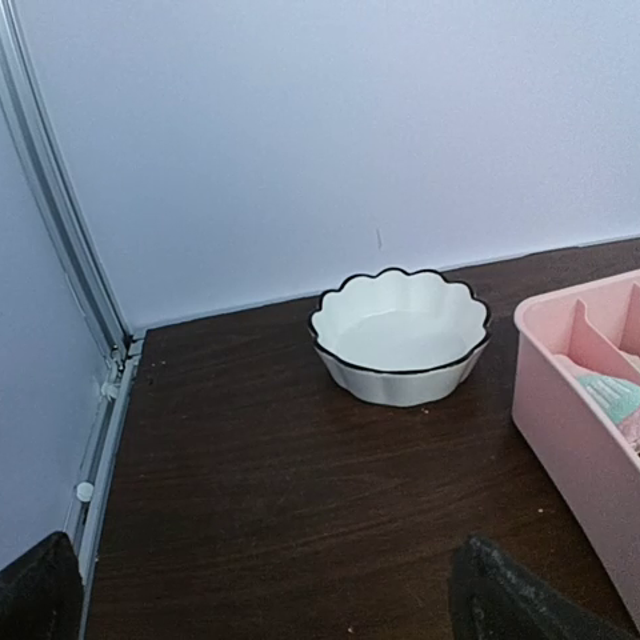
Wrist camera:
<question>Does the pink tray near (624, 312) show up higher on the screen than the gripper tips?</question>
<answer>Yes</answer>
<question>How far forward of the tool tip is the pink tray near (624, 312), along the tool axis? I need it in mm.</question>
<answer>~178 millimetres</answer>
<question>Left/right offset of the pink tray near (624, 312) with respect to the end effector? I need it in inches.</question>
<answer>Right 10.4 inches</answer>
